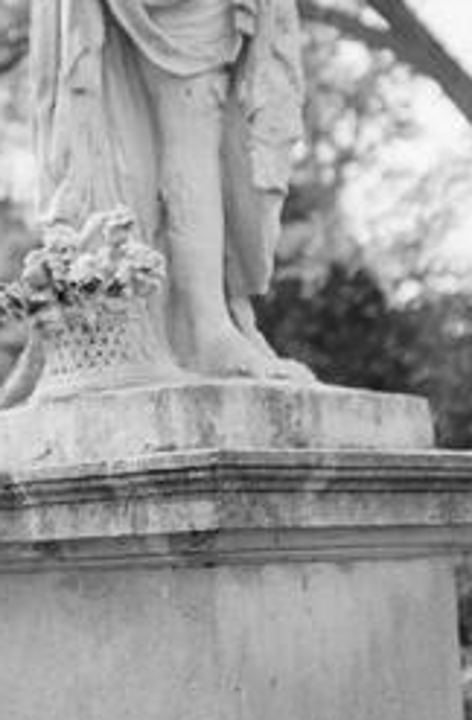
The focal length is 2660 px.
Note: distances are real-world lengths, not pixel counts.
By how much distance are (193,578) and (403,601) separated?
67cm

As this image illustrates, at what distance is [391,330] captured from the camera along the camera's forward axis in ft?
34.9

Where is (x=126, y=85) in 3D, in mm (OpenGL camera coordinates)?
(-219, 551, -5333)

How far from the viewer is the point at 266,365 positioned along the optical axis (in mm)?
5247

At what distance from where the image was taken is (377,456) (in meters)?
5.04

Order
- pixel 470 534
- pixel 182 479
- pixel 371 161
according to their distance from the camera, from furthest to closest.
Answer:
pixel 371 161 > pixel 470 534 > pixel 182 479

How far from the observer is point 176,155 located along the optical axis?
532 centimetres

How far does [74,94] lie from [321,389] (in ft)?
2.49

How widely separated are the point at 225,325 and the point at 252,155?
36 centimetres

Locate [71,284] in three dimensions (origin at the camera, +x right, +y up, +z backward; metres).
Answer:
(-0.31, 0.14, -5.07)

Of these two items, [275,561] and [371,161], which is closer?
[275,561]

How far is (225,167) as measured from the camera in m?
5.44

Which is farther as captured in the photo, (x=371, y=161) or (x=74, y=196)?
(x=371, y=161)

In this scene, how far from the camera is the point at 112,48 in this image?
17.4 ft

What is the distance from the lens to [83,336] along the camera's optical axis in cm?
511

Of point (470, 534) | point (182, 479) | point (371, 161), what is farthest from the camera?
point (371, 161)

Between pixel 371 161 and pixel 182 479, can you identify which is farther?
pixel 371 161

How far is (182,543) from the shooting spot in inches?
188

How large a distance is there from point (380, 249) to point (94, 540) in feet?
19.5

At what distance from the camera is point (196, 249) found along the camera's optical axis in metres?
5.31

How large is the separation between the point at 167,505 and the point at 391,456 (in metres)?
0.56

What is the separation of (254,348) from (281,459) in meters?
0.62

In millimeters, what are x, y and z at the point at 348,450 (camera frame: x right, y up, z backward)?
(209, -168, -5009)
